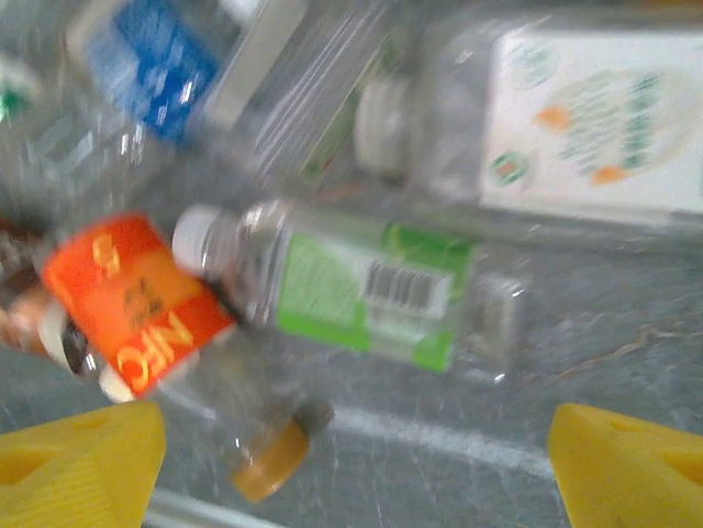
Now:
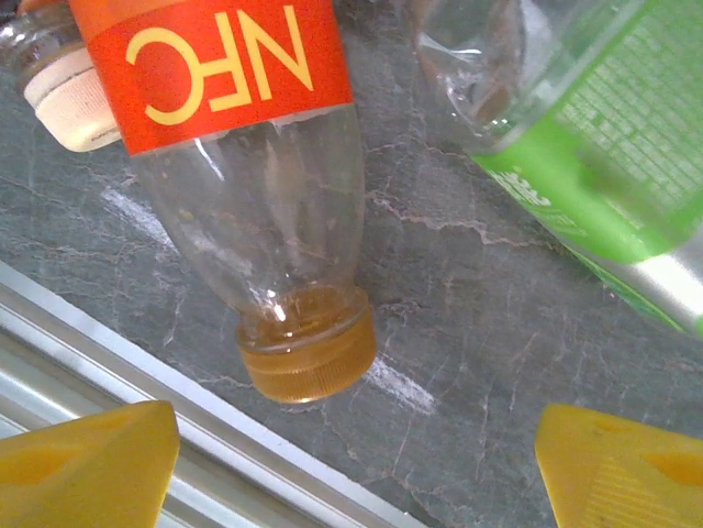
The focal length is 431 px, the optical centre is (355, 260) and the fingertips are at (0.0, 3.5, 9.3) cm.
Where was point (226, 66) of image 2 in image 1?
[151, 351]
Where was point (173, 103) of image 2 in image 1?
[139, 374]
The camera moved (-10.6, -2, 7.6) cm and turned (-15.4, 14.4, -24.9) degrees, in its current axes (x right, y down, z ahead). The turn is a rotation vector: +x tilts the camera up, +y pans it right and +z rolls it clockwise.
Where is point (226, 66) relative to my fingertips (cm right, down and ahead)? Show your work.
In image 1: (151, 351)
Lens distortion: small
With the camera's turn undone = (151, 351) rotated by (15.4, -14.4, 24.9) degrees = (0, 104)
Disparity in x = 0 − 226 = -226 px
Pixels from centre = 0 − 355 = -355 px
Depth = (focal length × move right − pixels from centre × move ahead) / disparity = (431 × (-10.6) − (-355) × 7.6) / (-226) = (-4568.6 − (-2698)) / (-226) = -1870.6 / (-226) = 8.3 cm
Right of the camera = (x − centre x) × depth / focal length = (226 − 355) × 8.3 / 431 = -2.5 cm
Down from the camera = (y − centre y) × depth / focal length = (66 − 260) × 8.3 / 431 = -3.7 cm
Offset = (right, down, depth) − fingertips = (-2.5, -3.7, 8.3) − (0.0, 3.5, 9.3) = (-2.5, -7.2, -1.0) cm
If I closed now, would that point be between the fingertips? no
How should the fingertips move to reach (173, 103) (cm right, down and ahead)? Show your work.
In image 1: (139, 374)
Lens distortion: small
With the camera's turn undone = (139, 374) rotated by (15.4, -14.4, 24.9) degrees = (-24, 123)
Disparity in x = -24 − 173 = -197 px
Pixels from centre = -24 − 355 = -379 px
Depth = (focal length × move right − pixels from centre × move ahead) / disparity = (431 × (-10.6) − (-379) × 7.6) / (-197) = (-4568.6 − (-2880.4)) / (-197) = -1688.2 / (-197) = 8.6 cm
Right of the camera = (x − centre x) × depth / focal length = (173 − 355) × 8.6 / 431 = -3.6 cm
Down from the camera = (y − centre y) × depth / focal length = (103 − 260) × 8.6 / 431 = -3.1 cm
Offset = (right, down, depth) − fingertips = (-3.6, -3.1, 8.6) − (0.0, 3.5, 9.3) = (-3.6, -6.6, -0.7) cm
If I closed now, would that point be between the fingertips? no
